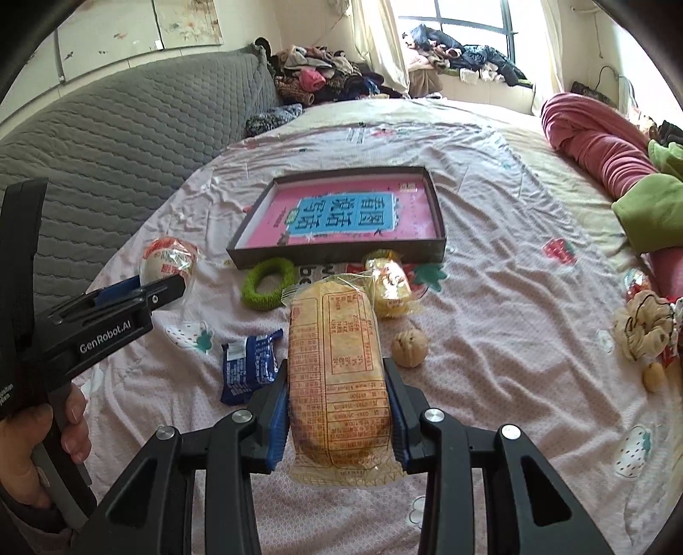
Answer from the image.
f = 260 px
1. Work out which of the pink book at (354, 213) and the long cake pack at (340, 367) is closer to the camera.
The long cake pack.
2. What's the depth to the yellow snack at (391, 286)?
~26.3 centimeters.
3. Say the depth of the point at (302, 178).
~49.2 centimeters.
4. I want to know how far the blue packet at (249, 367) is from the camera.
~23.2 centimeters.
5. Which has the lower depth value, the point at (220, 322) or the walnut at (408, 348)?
The walnut at (408, 348).
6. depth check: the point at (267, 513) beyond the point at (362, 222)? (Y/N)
N.
